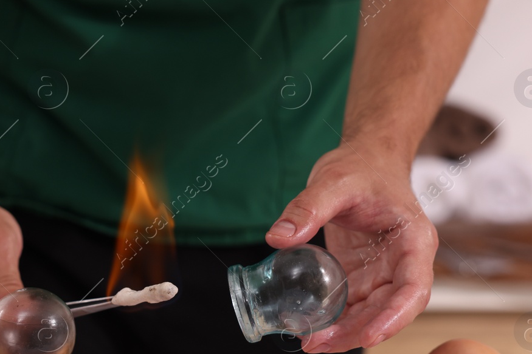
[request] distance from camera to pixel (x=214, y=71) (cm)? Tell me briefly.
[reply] 82.8 cm from the camera.
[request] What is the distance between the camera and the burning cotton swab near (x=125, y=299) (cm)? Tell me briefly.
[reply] Somewhere near 68.4 cm.
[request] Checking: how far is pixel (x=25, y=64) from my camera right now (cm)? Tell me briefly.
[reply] Roughly 83.4 cm.
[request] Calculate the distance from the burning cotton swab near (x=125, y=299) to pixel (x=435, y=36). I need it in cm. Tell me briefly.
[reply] About 28.2 cm apart.
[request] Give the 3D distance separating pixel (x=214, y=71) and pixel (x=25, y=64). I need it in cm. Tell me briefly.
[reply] About 13.8 cm, straight-line.
